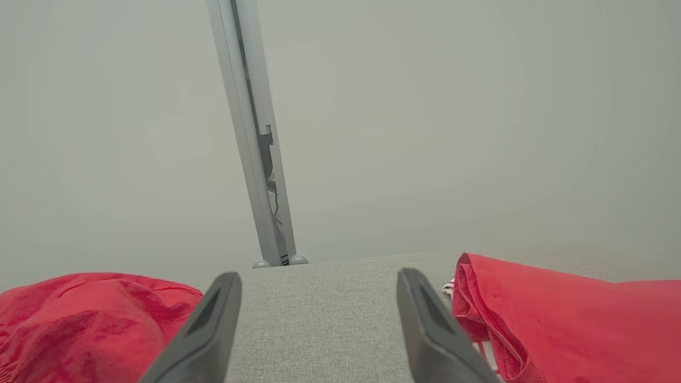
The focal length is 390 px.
- Is point [585, 320] more remote from the camera than point [404, 110]?
1. No 2. Yes
- 1.
- is the camera less than 43 centimetres away from point [63, 143]
1. No 2. Yes
- 1.
- What's the depth of point [652, 140] in this frame?
1. 47.5 centimetres 2. 72.9 centimetres 3. 20.2 centimetres 4. 31.0 centimetres
- 2.
- At what distance from the camera does point [554, 85] appear?
1. 70.0 centimetres 2. 44.5 centimetres 3. 110.0 centimetres
- 1.
- How far apart, point to point, are point [63, 143] and point [404, 110]?
1. 166.4 centimetres 2. 101.7 centimetres 3. 272.3 centimetres 4. 62.1 centimetres
- 4.
